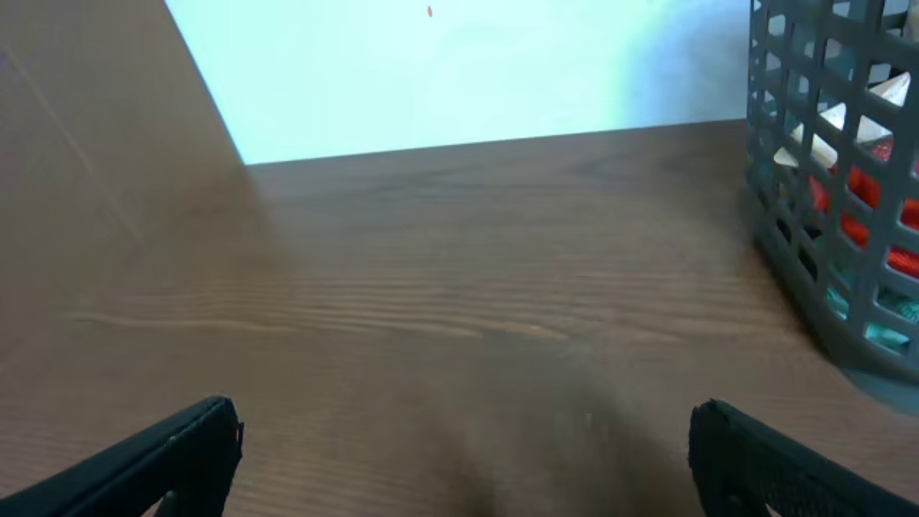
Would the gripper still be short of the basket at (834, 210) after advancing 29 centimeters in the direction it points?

No.

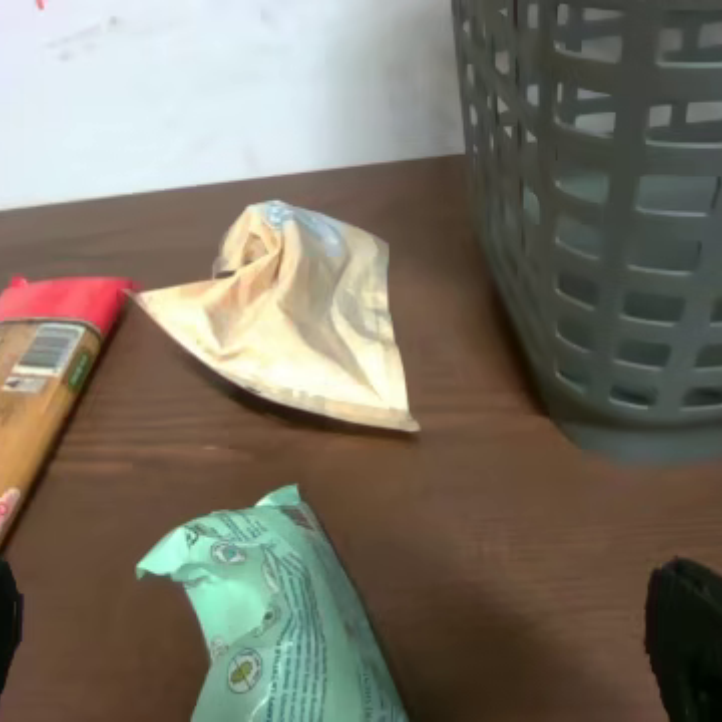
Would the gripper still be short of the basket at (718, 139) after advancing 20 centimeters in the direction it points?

No.

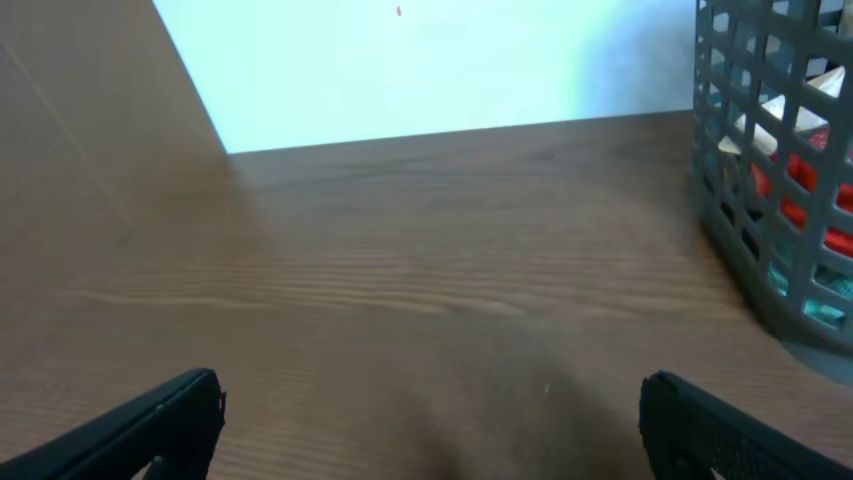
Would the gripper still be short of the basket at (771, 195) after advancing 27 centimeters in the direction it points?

No.

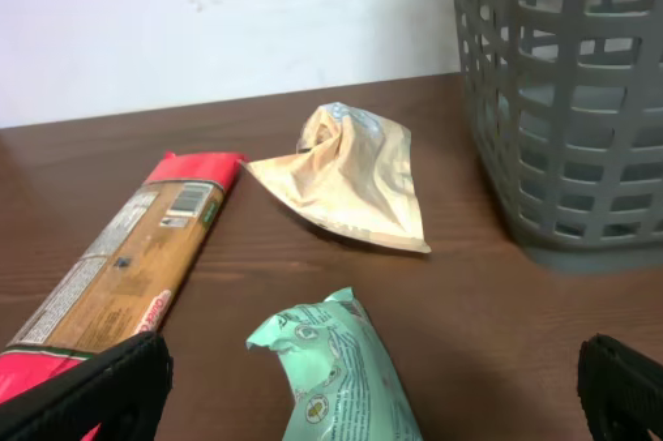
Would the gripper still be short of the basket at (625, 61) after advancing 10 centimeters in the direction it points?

Yes.

